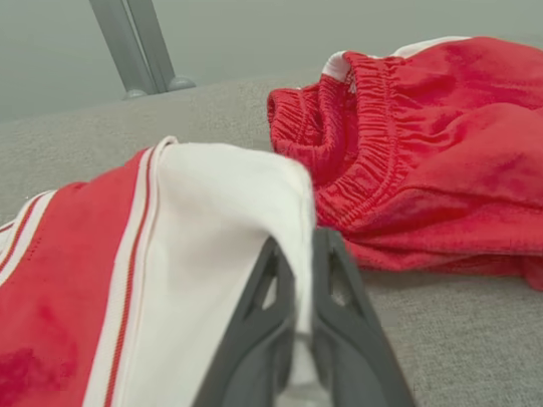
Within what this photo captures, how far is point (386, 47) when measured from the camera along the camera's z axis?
66.7 cm

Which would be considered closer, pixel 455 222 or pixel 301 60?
pixel 455 222

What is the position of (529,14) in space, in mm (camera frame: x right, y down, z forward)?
(347, -255, 653)

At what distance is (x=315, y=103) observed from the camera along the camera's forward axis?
0.829ft

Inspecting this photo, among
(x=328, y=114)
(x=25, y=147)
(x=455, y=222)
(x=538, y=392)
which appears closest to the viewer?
(x=538, y=392)

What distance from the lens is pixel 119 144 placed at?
0.318m

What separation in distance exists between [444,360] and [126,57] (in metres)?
0.589

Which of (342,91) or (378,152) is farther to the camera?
(342,91)

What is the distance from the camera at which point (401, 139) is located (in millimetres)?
215

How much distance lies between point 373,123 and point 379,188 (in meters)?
0.046

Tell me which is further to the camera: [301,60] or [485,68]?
[301,60]

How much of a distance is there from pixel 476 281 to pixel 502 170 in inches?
1.78

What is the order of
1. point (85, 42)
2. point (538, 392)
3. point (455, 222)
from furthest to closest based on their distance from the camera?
point (85, 42)
point (455, 222)
point (538, 392)

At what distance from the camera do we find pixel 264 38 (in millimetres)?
648

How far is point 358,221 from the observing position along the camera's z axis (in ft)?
0.607

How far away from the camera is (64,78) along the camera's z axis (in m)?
0.651

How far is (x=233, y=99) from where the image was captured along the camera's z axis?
0.348 meters

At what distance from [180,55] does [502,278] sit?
1.824ft

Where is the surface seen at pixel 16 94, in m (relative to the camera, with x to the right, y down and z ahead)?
(-0.335, -0.143, 0.657)

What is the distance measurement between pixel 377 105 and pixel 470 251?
8.6cm

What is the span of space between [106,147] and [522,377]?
0.850 ft

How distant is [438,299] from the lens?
0.188 m

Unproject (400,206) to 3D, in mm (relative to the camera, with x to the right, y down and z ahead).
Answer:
(47, 1, 179)
